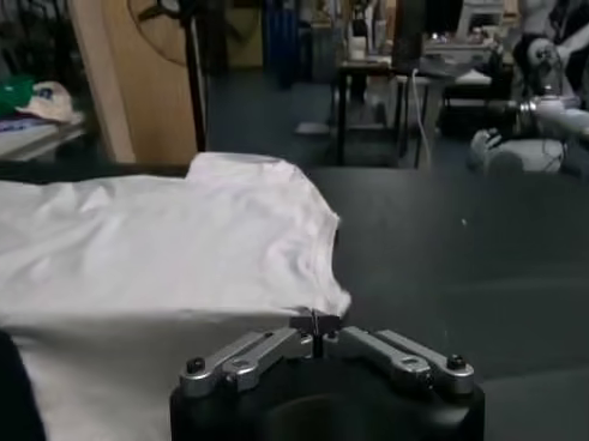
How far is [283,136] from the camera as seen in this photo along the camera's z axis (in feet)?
11.832

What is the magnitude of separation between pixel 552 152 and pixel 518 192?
88.15 inches

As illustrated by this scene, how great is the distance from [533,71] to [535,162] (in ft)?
1.741

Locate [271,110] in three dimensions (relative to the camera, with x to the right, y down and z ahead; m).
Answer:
(-0.256, -1.221, 4.427)

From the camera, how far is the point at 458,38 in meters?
3.430

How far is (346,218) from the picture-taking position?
1.749 feet

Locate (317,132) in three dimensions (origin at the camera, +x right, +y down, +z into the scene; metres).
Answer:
(0.211, -0.822, 3.711)

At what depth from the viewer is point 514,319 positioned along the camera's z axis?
0.360 meters

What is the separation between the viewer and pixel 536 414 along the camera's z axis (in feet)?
0.907

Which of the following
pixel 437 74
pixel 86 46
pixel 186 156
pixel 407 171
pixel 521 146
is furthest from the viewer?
pixel 521 146

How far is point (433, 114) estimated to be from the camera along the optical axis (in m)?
1.678

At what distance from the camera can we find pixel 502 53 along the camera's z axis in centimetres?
272.3

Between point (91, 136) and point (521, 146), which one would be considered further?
point (521, 146)

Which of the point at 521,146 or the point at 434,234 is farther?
the point at 521,146

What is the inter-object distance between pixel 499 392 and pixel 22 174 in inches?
30.93

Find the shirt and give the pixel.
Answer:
(122, 259)

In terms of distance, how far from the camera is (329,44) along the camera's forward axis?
5845 millimetres

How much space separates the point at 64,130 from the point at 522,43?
2.490m
